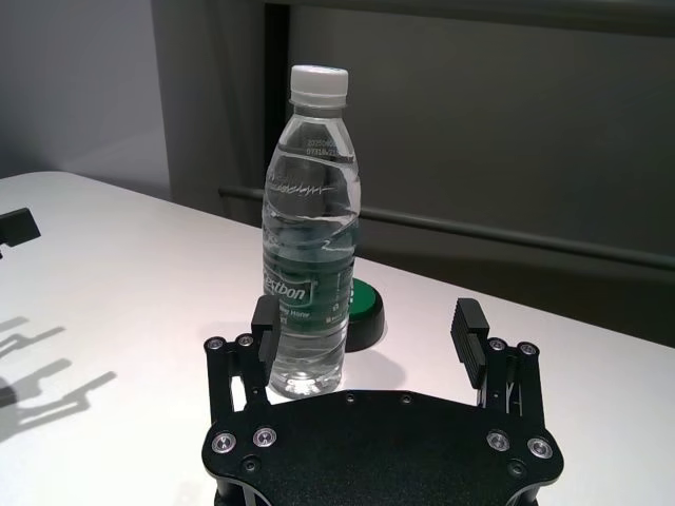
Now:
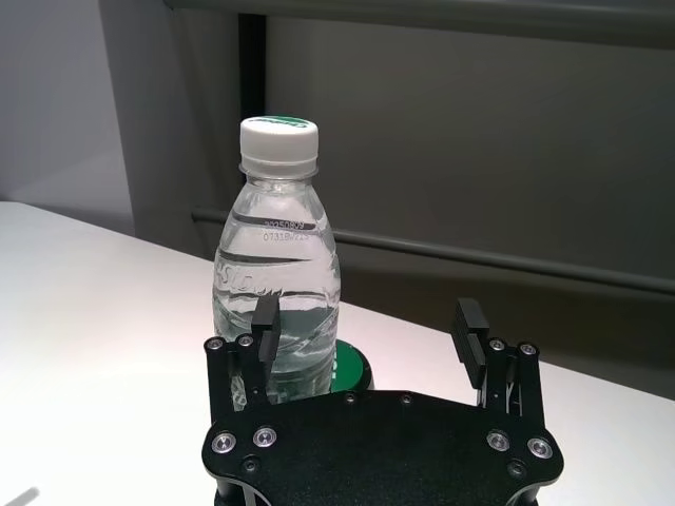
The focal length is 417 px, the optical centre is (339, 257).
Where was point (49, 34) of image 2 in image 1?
[104, 19]
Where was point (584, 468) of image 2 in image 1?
[566, 384]
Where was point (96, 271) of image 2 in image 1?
[141, 228]
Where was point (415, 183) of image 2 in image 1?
[427, 165]
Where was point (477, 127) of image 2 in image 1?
[486, 111]
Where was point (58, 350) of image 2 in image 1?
[116, 285]
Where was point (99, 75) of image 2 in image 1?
[146, 56]
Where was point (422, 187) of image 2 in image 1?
[433, 168]
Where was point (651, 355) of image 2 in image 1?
[651, 333]
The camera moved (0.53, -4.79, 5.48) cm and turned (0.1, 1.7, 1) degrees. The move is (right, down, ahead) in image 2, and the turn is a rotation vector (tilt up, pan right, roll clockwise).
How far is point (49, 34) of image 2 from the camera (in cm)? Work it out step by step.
In image 1: (104, 19)
Lens distortion: small
With the camera's turn undone = (104, 19) rotated by (-0.1, -1.7, -1) degrees = (83, 20)
Shift in x = 83 - 49 = 34 px
Pixels from centre = 83 - 339 = -256 px
Depth = (focal length * move right - pixels from centre * move ahead) / shift = (417 * 0.53 - (-256) * 5.48) / 34 = (221.01 - (-1402.88)) / 34 = 1623.89 / 34 = 47.8 cm
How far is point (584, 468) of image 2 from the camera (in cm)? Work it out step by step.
In image 1: (566, 384)
Lens distortion: small
With the camera's turn undone = (566, 384) rotated by (-0.1, -1.7, -1) degrees = (552, 379)
Shift in y = 379 - 468 = -89 px
Pixels from centre = 379 - 257 = 122 px
Depth = (focal length * move down - pixels from centre * move ahead) / shift = (417 * (-4.79) - 122 * 5.48) / (-89) = (-1997.43 - 668.56) / (-89) = -2665.99 / (-89) = 30.0 cm
